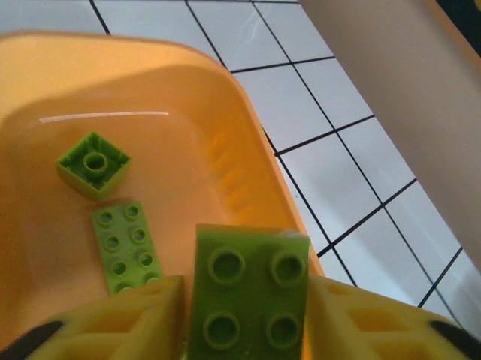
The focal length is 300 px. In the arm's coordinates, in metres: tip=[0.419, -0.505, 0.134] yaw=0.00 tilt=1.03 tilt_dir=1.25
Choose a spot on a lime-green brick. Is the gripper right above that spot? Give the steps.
Lime-green brick: at (248, 273)
Where the gripper would land: (243, 289)
Offset right in the image ≈ -0.008 m
Offset up in the image ≈ 0.002 m
Image right, in the arm's axes = (cos(yaw), sin(yaw)) = (cos(0.00), sin(0.00)) = (1.000, 0.000)
Image up, in the arm's axes = (-sin(yaw), cos(yaw)) = (0.000, 1.000)
Move = offset right × image right + offset up × image up = -0.008 × (1.000, 0.000) + 0.002 × (0.000, 1.000) = (-0.008, 0.002) m
New position = tip + move = (0.419, -0.505) + (-0.008, 0.002) = (0.411, -0.503) m
Distance to move = √((-0.008)² + 0.002²) = 0.008 m
Lined up (within 0.02 m)? 0.008 < 0.02, so yes
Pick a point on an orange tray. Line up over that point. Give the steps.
Orange tray: at (188, 97)
Where the gripper would land: (243, 289)
Offset right in the image ≈ -0.002 m
Offset up in the image ≈ 0.152 m
Image right, in the arm's axes = (cos(yaw), sin(yaw)) = (cos(0.00), sin(0.00)) = (1.000, 0.000)
Image up, in the arm's axes = (-sin(yaw), cos(yaw)) = (0.000, 1.000)
Move = offset right × image right + offset up × image up = -0.002 × (1.000, 0.000) + 0.152 × (0.000, 1.000) = (-0.002, 0.152) m
New position = tip + move = (0.419, -0.505) + (-0.002, 0.152) = (0.417, -0.353) m
Distance to move = √((-0.002)² + 0.152²) = 0.152 m
Lined up before moving (within 0.02 m)? 0.152 ≥ 0.02, so no
